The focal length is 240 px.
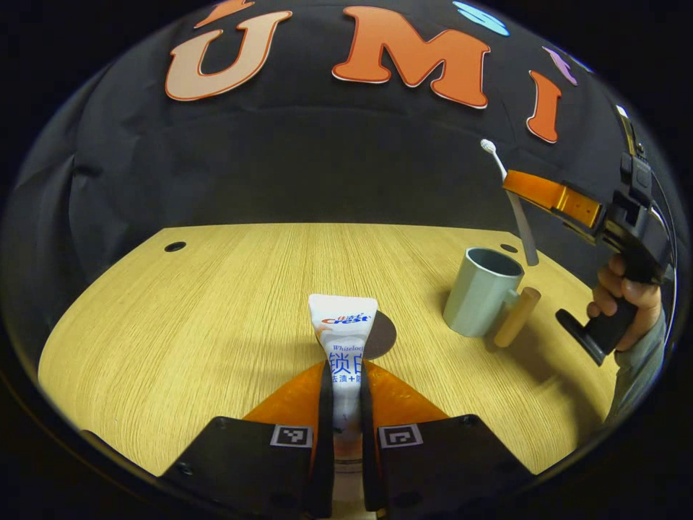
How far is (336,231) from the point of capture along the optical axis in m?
0.517

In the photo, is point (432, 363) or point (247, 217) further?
point (247, 217)

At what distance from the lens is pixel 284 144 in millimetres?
426

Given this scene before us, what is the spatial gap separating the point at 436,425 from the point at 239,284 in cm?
32.5

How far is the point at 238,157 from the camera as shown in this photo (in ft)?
1.408

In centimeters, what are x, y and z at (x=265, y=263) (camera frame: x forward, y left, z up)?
(37.8, 13.9, -0.6)

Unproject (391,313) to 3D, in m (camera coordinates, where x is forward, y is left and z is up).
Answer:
(0.283, -0.058, -0.076)

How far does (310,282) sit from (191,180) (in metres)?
0.431

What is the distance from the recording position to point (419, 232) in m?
0.540

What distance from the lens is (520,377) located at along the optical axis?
0.173 m

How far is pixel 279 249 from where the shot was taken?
42.5 centimetres

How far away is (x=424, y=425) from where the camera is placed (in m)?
0.062

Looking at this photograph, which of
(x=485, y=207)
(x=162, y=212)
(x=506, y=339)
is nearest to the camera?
(x=506, y=339)

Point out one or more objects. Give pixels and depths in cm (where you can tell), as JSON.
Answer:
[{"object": "dark round coaster", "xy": [384, 334], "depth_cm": 24.5}, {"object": "grey-green cup", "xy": [481, 292], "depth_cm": 20.9}, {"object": "toothbrush", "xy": [520, 217]}, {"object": "white toothpaste tube", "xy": [343, 328], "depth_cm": 14.7}, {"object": "wooden desktop", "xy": [206, 303], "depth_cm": 27.0}]

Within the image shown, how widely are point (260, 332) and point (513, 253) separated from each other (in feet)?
1.859

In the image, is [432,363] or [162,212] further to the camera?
[162,212]

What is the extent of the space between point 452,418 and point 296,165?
1.733ft

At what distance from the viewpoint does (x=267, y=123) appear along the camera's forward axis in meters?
0.387
